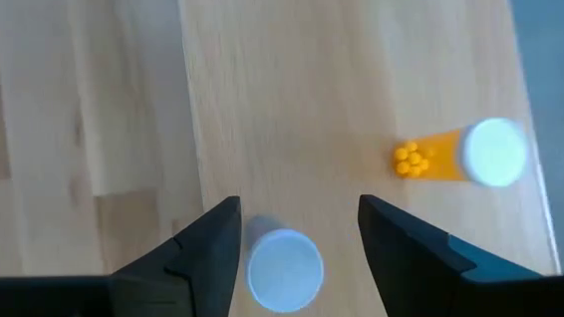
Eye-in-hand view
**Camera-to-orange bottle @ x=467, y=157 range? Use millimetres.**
123 mm

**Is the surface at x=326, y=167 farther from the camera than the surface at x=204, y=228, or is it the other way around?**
the surface at x=326, y=167

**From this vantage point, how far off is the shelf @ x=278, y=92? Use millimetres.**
176 mm

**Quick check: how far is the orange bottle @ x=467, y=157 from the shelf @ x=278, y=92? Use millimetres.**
96 mm

